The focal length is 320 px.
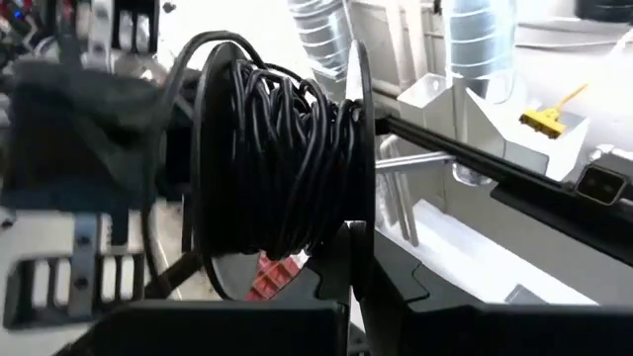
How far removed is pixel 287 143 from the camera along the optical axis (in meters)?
0.092

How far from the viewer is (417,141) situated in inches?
25.57

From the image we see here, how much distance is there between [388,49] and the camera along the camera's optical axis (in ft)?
8.761

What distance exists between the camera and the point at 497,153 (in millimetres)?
1697

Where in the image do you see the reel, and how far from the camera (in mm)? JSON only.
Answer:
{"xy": [282, 162], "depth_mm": 92}

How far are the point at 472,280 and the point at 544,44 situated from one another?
7.441ft

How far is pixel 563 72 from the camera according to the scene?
168.3cm

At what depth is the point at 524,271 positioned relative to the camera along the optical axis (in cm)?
303.0

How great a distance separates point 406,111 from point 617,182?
179.4 cm

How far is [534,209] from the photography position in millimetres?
486

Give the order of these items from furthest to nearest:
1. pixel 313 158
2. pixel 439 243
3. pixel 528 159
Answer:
pixel 439 243 → pixel 528 159 → pixel 313 158

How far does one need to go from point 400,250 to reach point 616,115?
2137mm

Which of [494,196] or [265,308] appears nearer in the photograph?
[265,308]

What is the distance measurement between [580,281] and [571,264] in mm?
176

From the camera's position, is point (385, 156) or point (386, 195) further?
point (386, 195)

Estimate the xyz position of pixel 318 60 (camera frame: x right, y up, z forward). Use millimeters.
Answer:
(5, 1028, 2744)

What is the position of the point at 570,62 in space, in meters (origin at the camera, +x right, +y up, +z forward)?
(1.298, 0.608, 1.633)

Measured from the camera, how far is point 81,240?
0.542 ft
